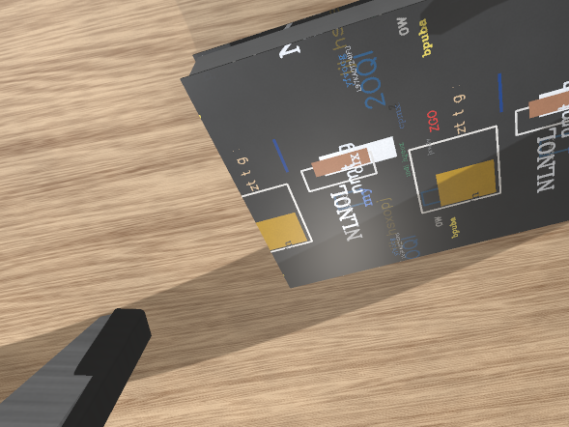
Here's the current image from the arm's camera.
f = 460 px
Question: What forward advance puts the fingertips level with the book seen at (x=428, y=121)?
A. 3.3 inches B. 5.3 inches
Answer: B. 5.3 inches

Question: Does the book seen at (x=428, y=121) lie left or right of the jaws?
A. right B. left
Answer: A. right

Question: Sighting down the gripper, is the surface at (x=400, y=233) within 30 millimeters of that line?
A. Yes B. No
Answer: B. No

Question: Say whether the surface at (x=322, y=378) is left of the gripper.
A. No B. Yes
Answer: B. Yes

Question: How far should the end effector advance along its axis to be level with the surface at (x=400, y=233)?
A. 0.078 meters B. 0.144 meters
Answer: B. 0.144 meters

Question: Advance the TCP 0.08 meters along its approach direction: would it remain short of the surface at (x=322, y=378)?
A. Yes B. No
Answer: A. Yes

